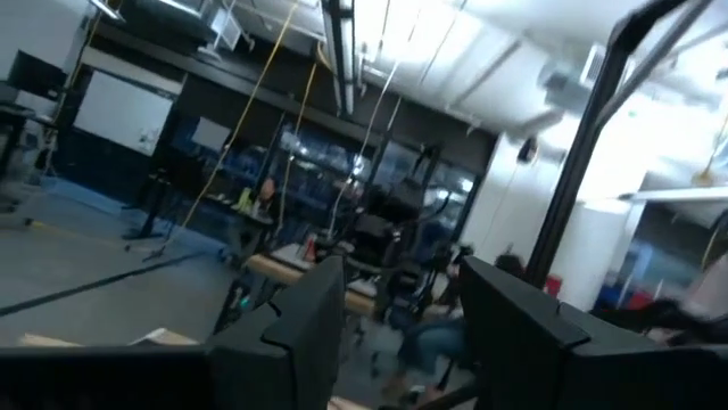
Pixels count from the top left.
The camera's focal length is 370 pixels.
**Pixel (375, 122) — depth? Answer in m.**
It's roughly 3.920 m from the lens.

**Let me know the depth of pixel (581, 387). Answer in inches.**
Somewhere near 2.2 in.

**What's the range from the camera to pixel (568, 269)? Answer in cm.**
306.7 cm.

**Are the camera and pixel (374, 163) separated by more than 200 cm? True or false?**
True.

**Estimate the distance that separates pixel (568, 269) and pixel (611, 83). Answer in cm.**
About 274.0 cm apart.

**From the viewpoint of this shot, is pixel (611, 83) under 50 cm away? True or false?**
False.

